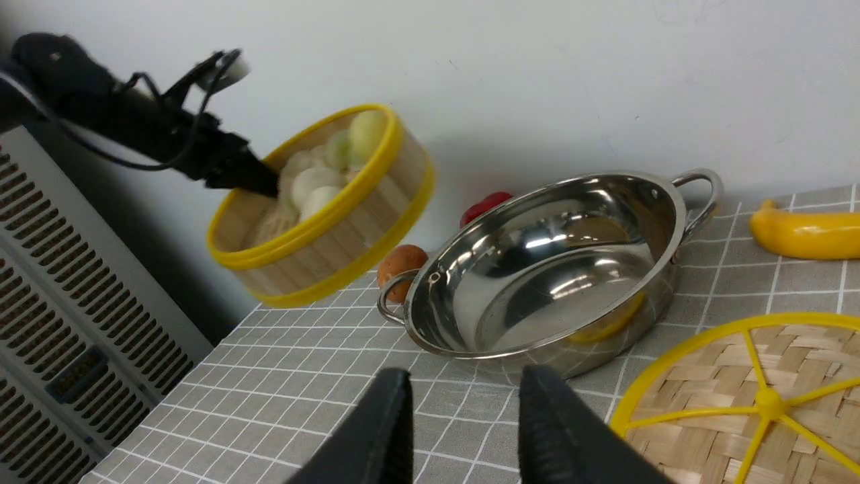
- If I'm looking through this camera, how far away is the red pepper at (485, 205)? Use a full sentence.
- The red pepper at (485, 205) has a depth from the camera of 72.8 centimetres.
- For this photo, is the pot at (551, 269) or the lid at (738, 403) closer to the camera? Use a full sentence.
- Between the pot at (551, 269) and the lid at (738, 403), the one closer to the camera is the lid.
- I'm curious how wide the pot at (551, 269) is. Tell me briefly.
- The width of the pot at (551, 269) is 26.5 centimetres.
